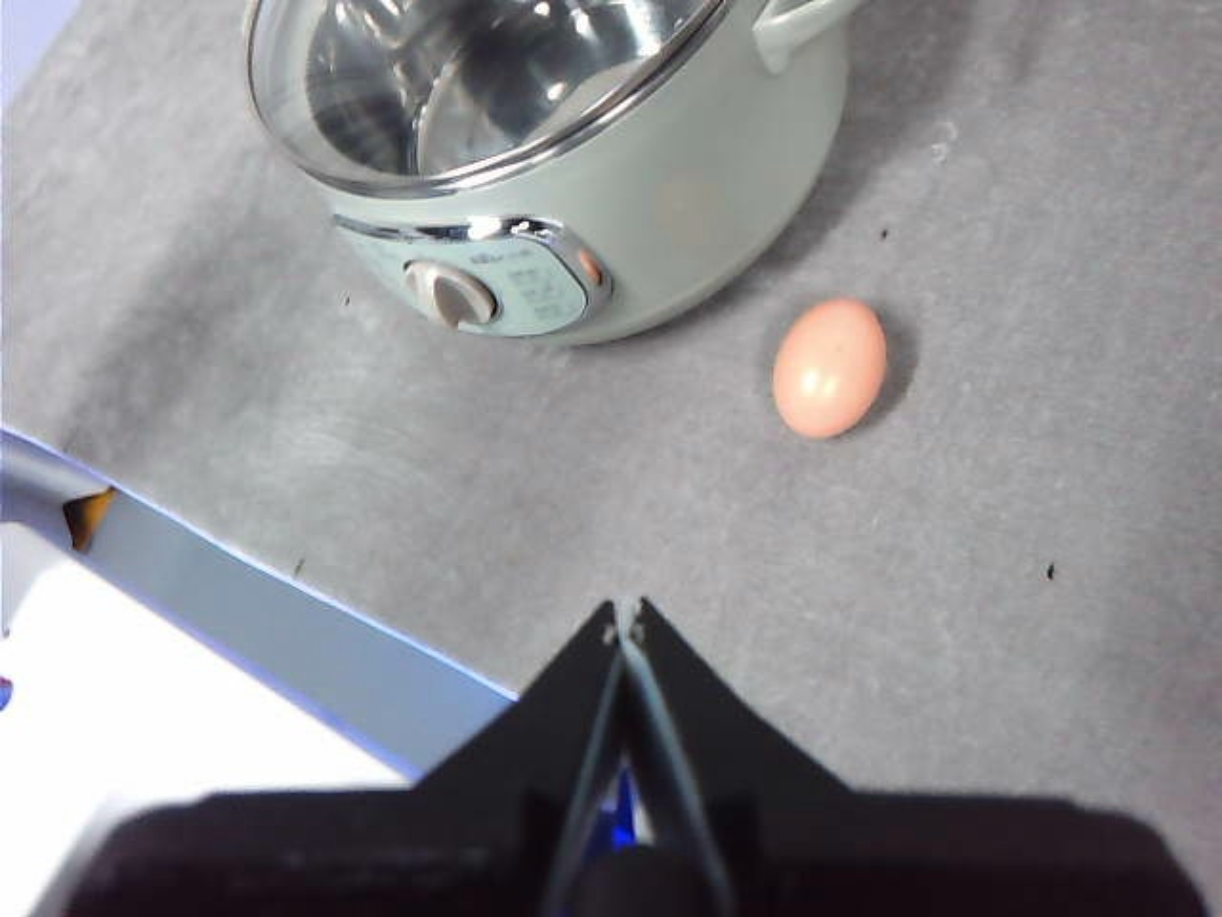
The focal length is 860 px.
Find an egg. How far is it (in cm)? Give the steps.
Pixel: (829, 367)
Opposite edges: (828, 300), (828, 436)
Span in pixels = 436 - 300 = 136 px
Physical span ≈ 5.5 cm
Distance = focal length × physical span / span in pixels = 860 × 5.5 / 136 = 34.8 cm
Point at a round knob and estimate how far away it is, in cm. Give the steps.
Pixel: (451, 297)
Opposite edges: (405, 273), (493, 318)
Span in pixels = √((493 - 405)² + (318 - 273)²) = 99 px
Physical span ≈ 4.0 cm
Distance = focal length × physical span / span in pixels = 860 × 4.0 / 99 = 34.7 cm
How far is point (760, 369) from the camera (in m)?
0.390
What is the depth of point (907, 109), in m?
0.410
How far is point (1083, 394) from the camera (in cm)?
33.3
